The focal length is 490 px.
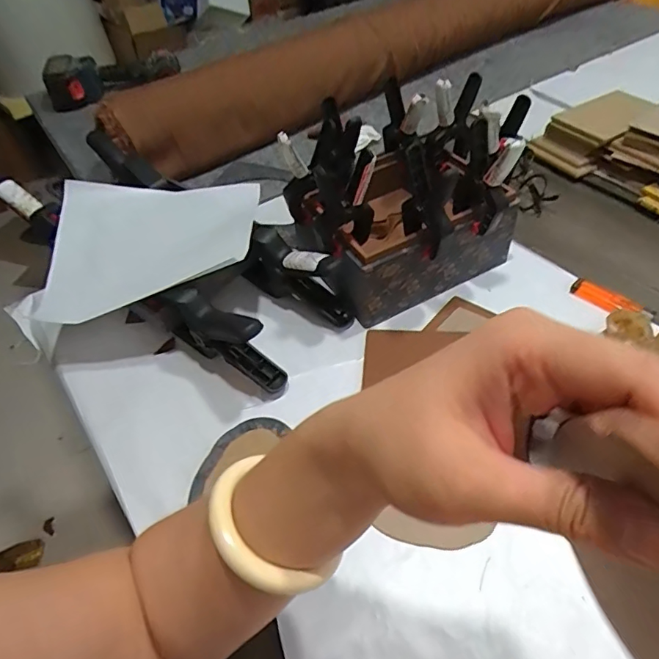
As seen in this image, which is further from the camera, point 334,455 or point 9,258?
point 9,258

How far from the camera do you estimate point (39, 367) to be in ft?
4.98

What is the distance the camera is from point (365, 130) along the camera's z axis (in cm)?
85.4

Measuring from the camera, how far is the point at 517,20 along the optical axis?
1470 millimetres

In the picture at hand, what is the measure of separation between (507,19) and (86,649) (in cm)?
173.8

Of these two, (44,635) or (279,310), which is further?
(279,310)

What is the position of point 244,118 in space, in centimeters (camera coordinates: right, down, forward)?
(-15.7, -38.7, 90.4)

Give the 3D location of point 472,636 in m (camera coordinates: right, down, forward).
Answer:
(0.104, 0.224, 0.359)

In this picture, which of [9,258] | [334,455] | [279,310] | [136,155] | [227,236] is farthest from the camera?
[9,258]

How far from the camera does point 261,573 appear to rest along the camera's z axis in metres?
0.25

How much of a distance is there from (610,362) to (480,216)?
0.43m

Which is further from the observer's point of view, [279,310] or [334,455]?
[279,310]

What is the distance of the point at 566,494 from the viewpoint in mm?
144

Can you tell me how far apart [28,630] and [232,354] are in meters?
0.31

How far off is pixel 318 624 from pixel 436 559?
0.10 meters

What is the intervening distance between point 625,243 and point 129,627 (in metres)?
0.71

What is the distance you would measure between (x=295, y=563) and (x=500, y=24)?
1.66 metres

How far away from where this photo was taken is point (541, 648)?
0.35 meters

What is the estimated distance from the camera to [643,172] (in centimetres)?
68.9

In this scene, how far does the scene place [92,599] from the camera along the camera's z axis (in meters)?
0.27

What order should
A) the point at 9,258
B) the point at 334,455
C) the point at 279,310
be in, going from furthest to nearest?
1. the point at 9,258
2. the point at 279,310
3. the point at 334,455

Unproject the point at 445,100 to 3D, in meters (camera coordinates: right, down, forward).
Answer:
(0.135, -0.268, 0.575)

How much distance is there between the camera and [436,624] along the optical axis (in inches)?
14.35
